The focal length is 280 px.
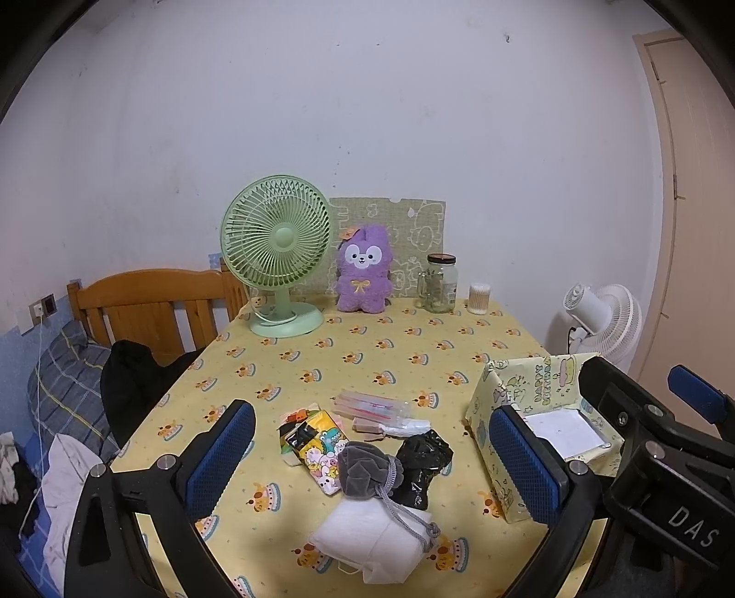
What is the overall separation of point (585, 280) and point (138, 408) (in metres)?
1.534

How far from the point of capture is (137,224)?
0.670 meters

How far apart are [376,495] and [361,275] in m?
0.537

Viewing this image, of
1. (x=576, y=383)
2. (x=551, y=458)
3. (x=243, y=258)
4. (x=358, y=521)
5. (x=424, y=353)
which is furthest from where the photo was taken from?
(x=424, y=353)

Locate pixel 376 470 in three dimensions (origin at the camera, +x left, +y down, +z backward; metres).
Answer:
(-0.005, 0.128, -0.221)

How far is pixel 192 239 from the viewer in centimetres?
71.4

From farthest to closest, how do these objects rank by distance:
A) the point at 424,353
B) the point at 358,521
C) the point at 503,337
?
the point at 503,337
the point at 424,353
the point at 358,521

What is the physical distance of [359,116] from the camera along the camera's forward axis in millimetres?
614

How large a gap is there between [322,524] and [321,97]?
2.887 ft

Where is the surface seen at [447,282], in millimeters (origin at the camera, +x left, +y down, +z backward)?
(-191, -98, -684)

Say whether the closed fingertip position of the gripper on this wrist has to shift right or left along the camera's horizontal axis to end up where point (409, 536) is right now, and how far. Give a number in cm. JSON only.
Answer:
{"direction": "right", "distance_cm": 3.1}

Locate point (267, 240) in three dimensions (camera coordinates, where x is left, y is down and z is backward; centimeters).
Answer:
(18.3, -14.3, -46.3)

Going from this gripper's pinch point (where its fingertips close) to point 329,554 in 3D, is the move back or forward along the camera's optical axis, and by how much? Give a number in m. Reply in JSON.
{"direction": "forward", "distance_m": 0.045}

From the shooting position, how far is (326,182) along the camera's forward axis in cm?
68.8

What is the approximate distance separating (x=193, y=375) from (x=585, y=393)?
1.759 feet

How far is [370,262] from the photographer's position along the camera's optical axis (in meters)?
0.683

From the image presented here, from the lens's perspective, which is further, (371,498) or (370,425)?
(370,425)

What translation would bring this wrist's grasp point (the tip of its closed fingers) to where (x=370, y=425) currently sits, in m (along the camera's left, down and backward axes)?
(0.000, 0.090, -0.197)

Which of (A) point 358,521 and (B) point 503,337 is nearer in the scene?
(A) point 358,521

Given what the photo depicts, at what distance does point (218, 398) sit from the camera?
38.2cm

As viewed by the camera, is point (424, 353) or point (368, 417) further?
point (424, 353)

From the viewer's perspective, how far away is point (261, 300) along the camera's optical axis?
0.780 meters

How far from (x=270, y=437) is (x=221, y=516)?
128 millimetres

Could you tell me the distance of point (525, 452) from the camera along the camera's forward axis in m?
0.077

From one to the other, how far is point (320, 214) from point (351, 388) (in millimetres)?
326

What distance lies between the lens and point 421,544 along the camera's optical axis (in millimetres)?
172

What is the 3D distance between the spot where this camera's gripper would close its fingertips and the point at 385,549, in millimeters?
147
